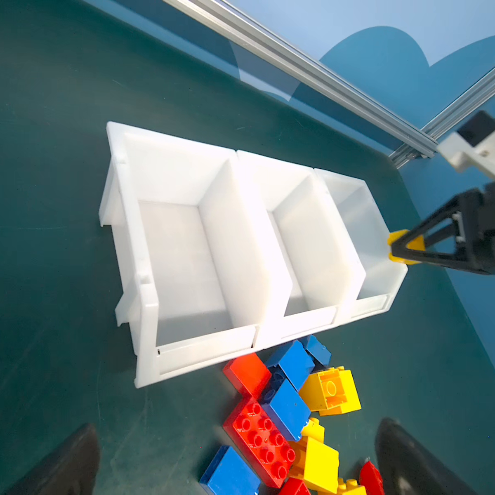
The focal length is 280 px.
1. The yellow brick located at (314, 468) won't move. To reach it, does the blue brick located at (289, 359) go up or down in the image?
Down.
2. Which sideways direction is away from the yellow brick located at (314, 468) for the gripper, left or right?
Left.
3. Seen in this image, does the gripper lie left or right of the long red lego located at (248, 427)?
Left.
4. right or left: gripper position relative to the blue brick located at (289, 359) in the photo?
Left.
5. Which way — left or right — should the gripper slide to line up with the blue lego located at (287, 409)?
Right.
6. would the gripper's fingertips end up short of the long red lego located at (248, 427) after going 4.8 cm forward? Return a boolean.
True
